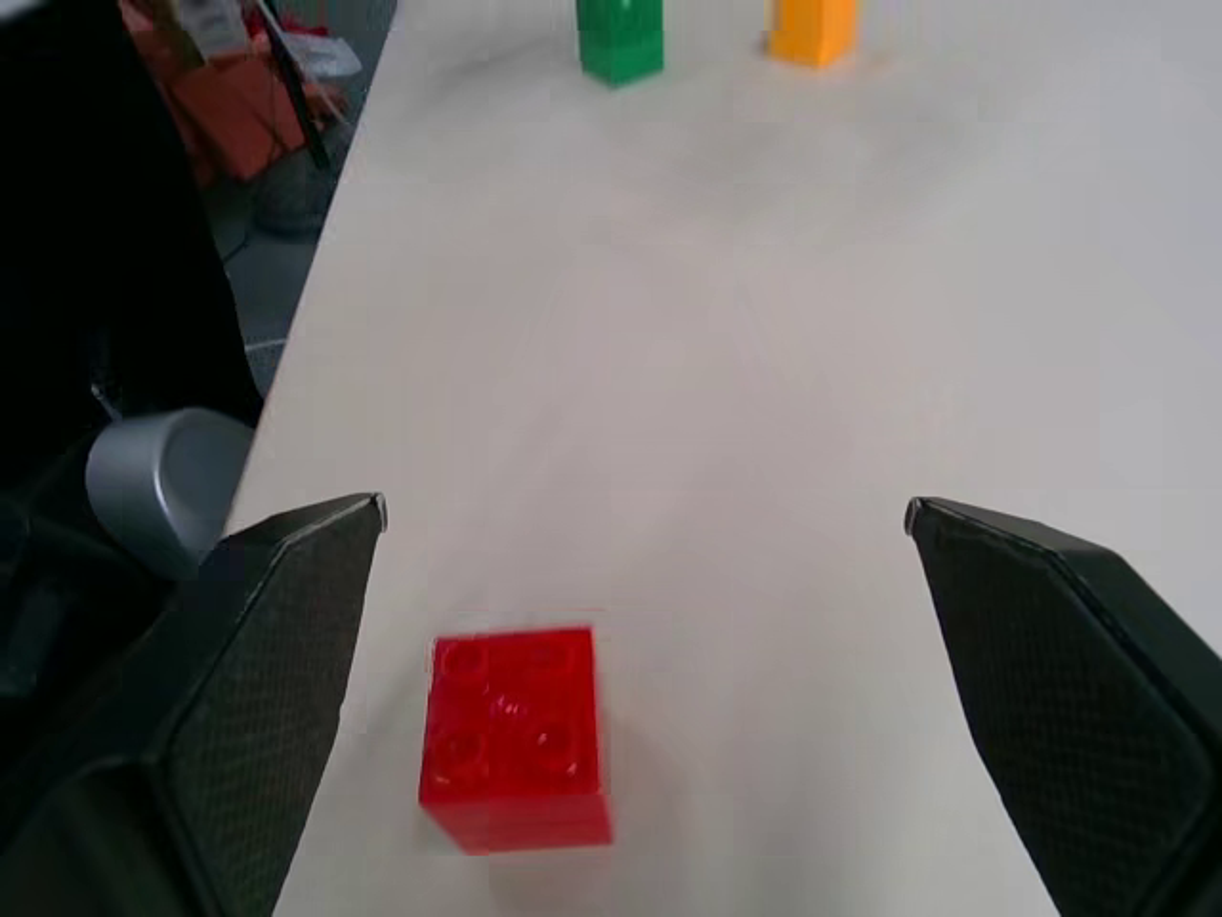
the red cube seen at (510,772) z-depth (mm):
121
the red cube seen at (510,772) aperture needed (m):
0.029
